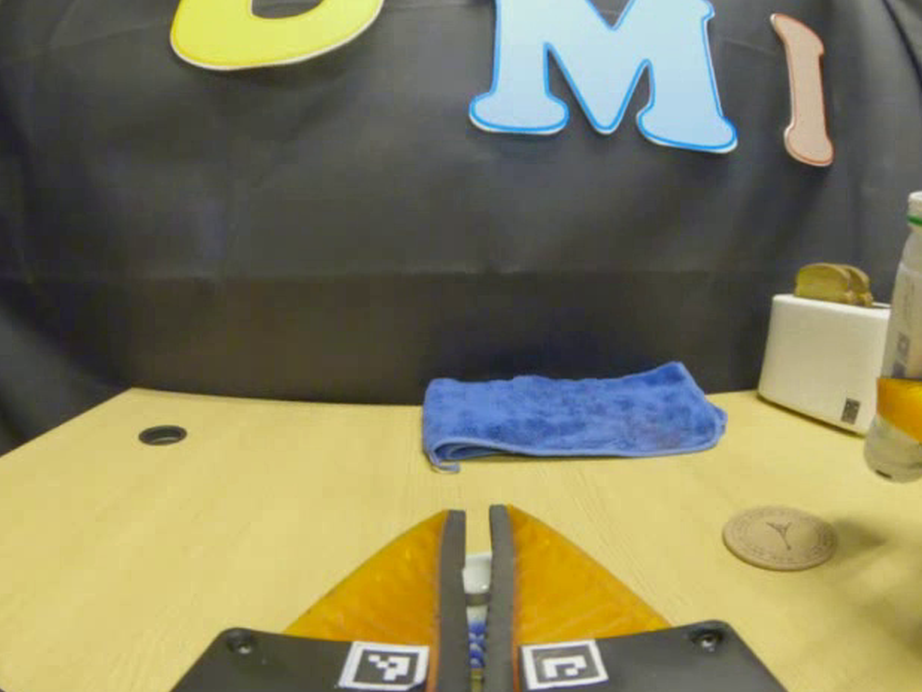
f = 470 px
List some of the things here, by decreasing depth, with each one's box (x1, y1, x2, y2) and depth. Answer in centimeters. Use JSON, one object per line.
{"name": "blue towel", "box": [422, 362, 727, 471], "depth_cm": 50.5}
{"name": "white toaster", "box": [758, 294, 889, 435], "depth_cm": 47.7}
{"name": "round wooden coaster", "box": [724, 507, 837, 571], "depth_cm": 25.0}

